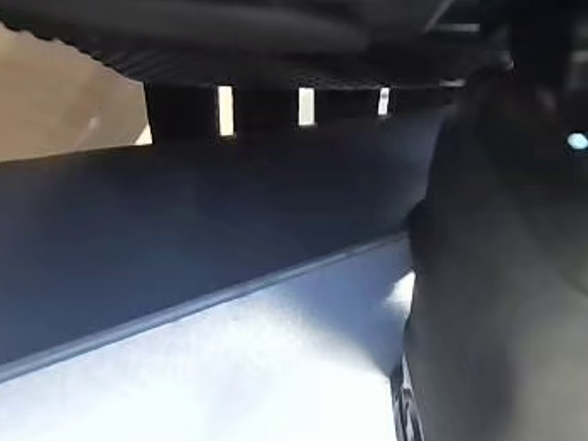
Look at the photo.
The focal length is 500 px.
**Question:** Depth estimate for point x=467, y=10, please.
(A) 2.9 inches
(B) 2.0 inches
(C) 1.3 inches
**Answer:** (B) 2.0 inches

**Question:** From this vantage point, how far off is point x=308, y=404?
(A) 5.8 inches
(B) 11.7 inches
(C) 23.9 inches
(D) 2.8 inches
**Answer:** (D) 2.8 inches

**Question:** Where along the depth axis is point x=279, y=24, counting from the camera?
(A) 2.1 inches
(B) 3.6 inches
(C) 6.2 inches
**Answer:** (A) 2.1 inches

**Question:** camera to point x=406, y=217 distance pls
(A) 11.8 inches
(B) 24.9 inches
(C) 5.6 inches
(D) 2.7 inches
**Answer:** (D) 2.7 inches

